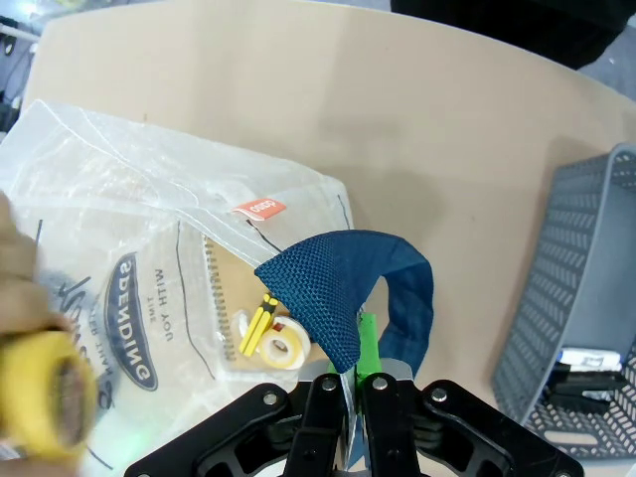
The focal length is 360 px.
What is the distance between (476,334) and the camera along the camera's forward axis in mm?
375

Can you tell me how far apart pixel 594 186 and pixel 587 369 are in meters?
0.245

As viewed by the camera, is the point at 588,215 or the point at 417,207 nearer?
the point at 588,215

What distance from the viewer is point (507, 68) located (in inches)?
13.16

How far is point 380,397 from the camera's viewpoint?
0.093 meters

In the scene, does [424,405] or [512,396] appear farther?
[512,396]

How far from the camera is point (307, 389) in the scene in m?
0.103

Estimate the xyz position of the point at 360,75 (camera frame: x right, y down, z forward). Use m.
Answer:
(0.055, -0.200, 0.381)

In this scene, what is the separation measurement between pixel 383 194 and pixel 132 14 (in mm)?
502

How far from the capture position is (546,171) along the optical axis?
1.104ft

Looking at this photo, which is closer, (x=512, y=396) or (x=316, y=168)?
(x=512, y=396)

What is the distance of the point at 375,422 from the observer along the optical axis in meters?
0.083

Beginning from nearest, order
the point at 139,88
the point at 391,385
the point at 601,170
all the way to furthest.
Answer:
the point at 391,385, the point at 601,170, the point at 139,88

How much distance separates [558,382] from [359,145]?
14.21 inches

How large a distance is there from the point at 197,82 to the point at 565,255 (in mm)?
474

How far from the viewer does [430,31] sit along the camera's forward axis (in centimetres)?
35.3

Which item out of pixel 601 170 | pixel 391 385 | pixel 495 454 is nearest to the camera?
pixel 495 454

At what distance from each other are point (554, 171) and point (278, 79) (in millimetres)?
339

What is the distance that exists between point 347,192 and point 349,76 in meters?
0.137

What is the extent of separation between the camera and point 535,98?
0.330 meters

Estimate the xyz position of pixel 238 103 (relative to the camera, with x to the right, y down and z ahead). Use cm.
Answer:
(-9.2, -18.2, 42.4)

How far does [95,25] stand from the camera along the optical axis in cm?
47.5

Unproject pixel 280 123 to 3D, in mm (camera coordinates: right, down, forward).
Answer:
(-38, -149, 412)
